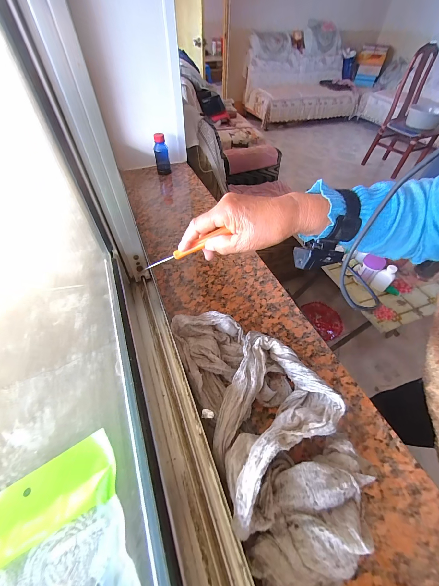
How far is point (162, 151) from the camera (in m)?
0.645
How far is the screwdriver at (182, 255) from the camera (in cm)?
31.3
